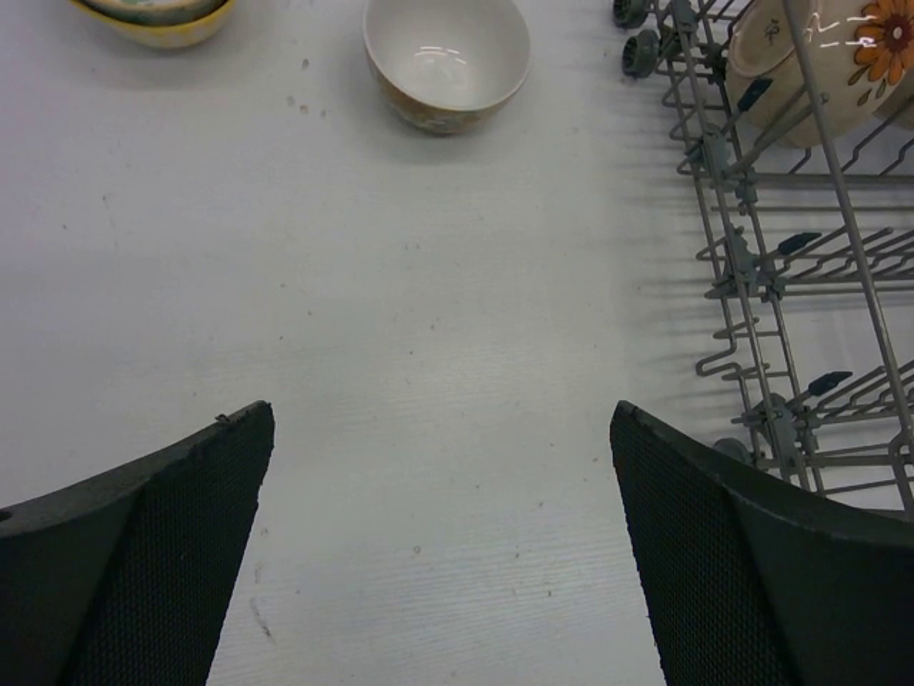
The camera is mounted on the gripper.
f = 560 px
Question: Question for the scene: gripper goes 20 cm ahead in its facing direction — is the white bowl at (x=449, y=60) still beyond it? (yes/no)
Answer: yes

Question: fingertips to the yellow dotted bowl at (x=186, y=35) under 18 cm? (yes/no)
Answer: no

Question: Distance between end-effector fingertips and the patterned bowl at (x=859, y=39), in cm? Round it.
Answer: 37 cm

